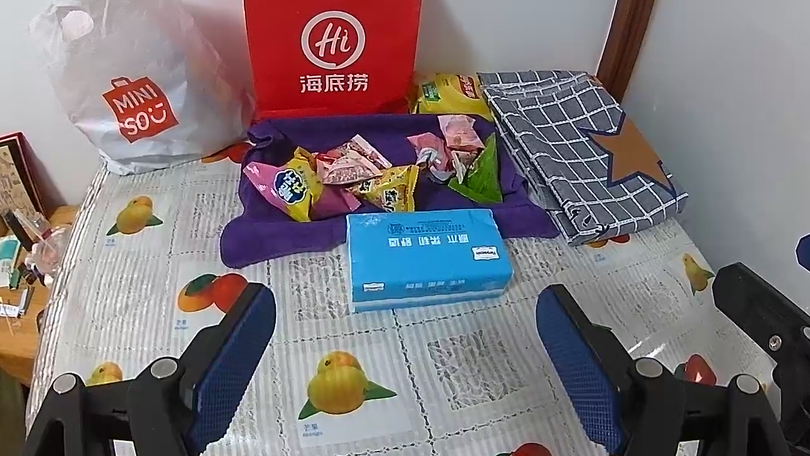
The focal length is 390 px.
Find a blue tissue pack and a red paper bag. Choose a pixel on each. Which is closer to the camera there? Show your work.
Blue tissue pack: at (418, 258), depth ~ 35.5 cm
Red paper bag: at (330, 14), depth ~ 45.0 cm
Compare the depths: 35.5 < 45.0
Closer: blue tissue pack
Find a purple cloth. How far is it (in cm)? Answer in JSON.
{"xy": [264, 232], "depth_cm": 39.1}
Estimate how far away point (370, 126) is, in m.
0.566
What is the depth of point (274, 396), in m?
0.293
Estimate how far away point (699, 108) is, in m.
0.539
